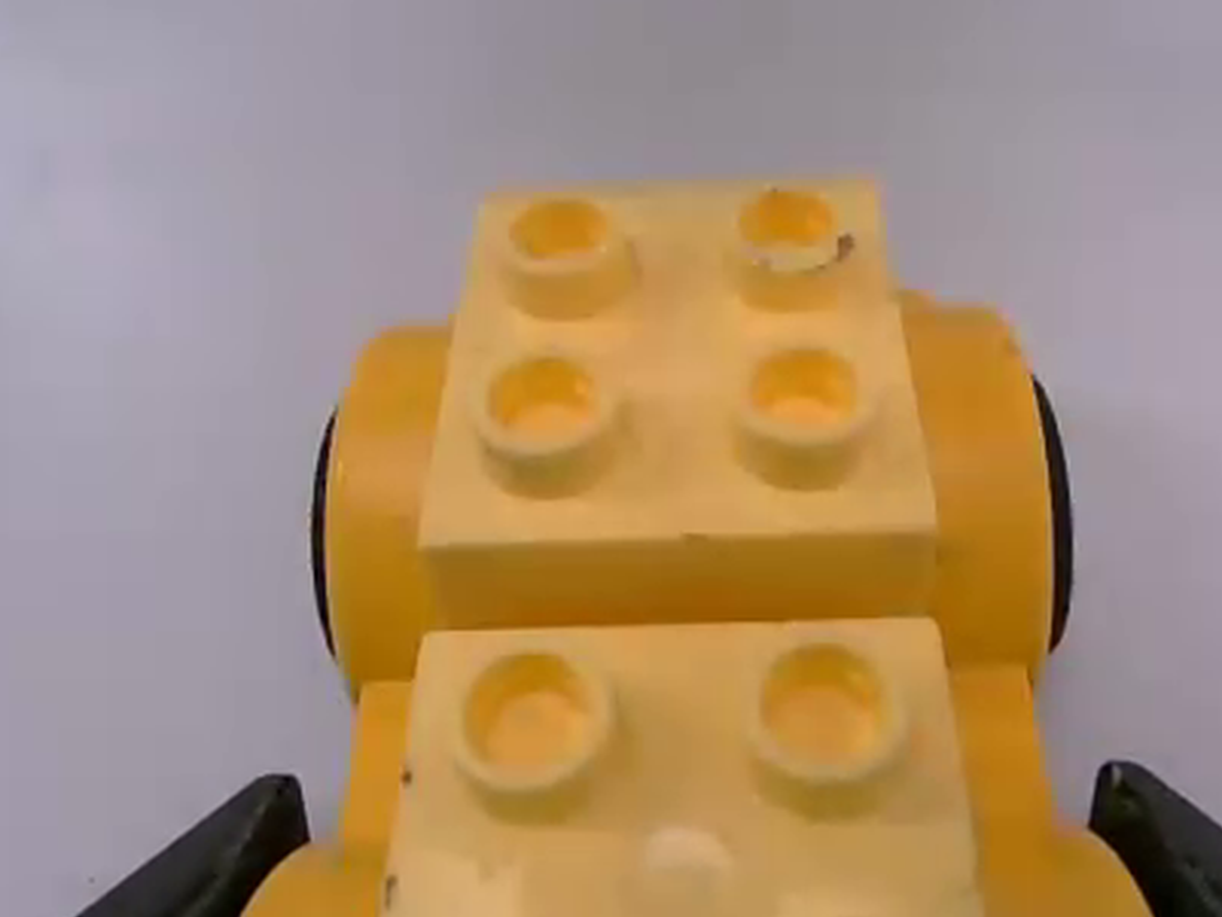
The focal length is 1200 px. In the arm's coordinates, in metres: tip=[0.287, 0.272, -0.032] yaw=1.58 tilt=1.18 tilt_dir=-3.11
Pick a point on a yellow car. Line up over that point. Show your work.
Yellow car: pixel (678, 574)
Going straight down, the gripper lands at: (704, 838)
Error right in the picture ≈ 0.000 m
Error up in the picture ≈ 0.005 m
Picture right, in the arm's axes = (cos(yaw), sin(yaw)) = (cos(1.58), sin(1.58)) = (-0.009, 1.000)
Picture up, in the arm's axes = (-sin(yaw), cos(yaw)) = (-1.000, -0.009)
Move = error right × picture right + error up × picture up = 0.000 × (-0.009, 1.000) + 0.005 × (-1.000, -0.009) = (-0.005, 0.000) m
Goal = tip + move = (0.287, 0.272) + (-0.005, 0.000) = (0.282, 0.272) m
Length of the move = √((-0.005)² + 0.000²) = 0.005 m
Lined up before the move (within 0.02 m)? 0.005 < 0.02, so yes
